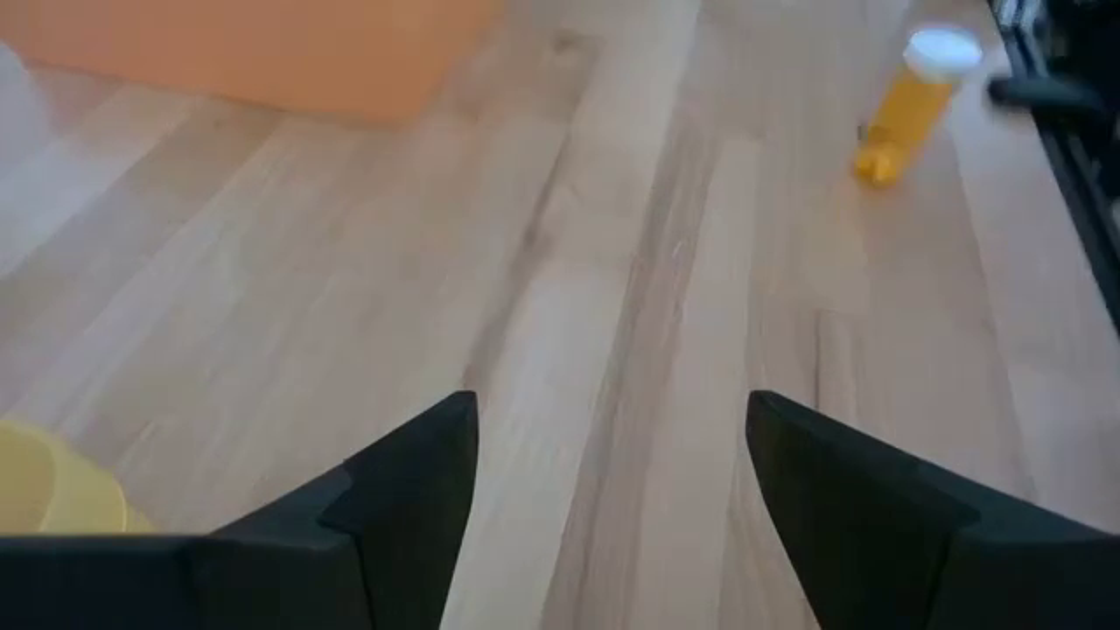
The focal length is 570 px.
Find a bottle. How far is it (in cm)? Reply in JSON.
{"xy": [942, 55], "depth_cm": 21.7}
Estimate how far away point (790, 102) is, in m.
0.30
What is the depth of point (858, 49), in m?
0.34
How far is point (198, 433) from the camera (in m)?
0.18
